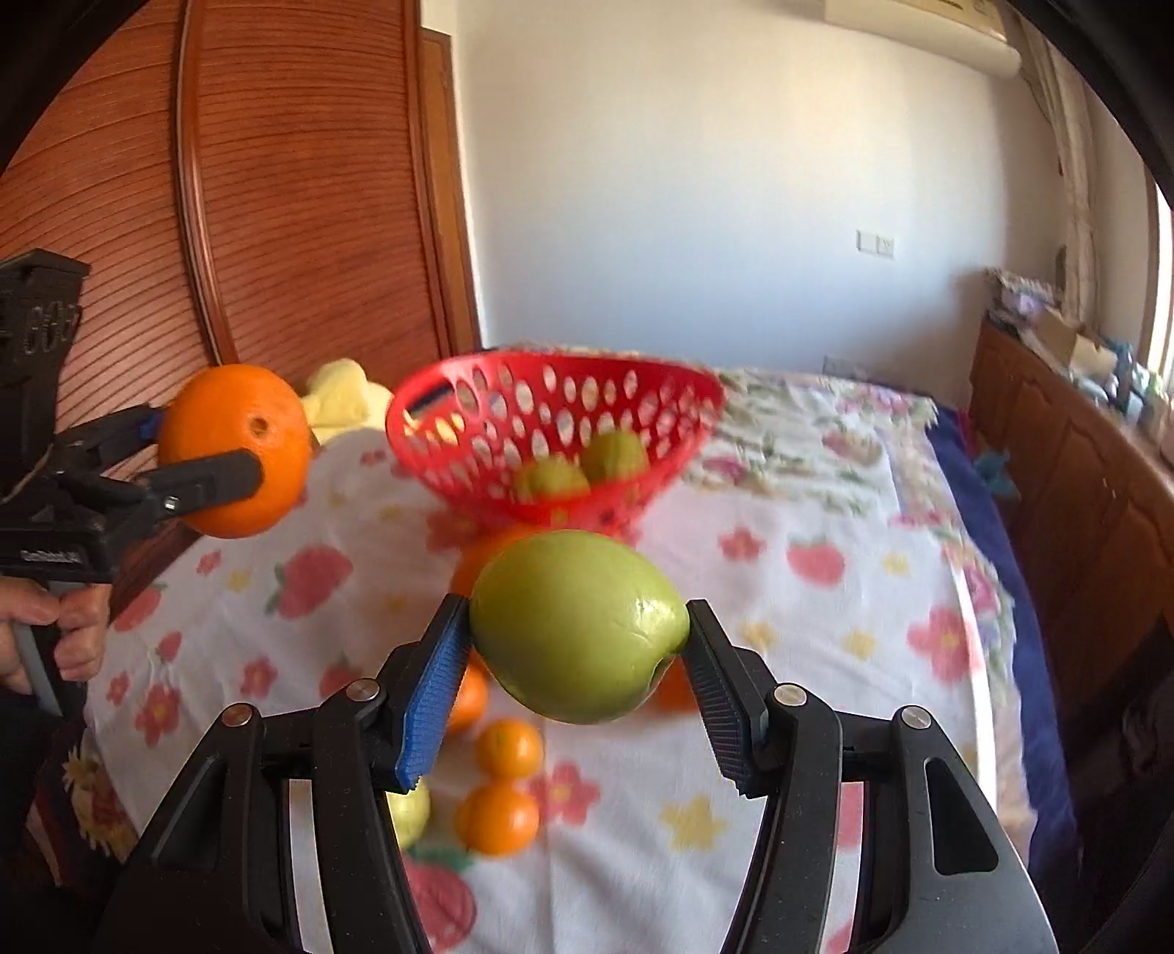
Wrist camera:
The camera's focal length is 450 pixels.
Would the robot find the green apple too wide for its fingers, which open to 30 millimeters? Yep
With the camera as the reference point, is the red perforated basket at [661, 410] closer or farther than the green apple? Farther
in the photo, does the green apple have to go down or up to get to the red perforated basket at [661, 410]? Up
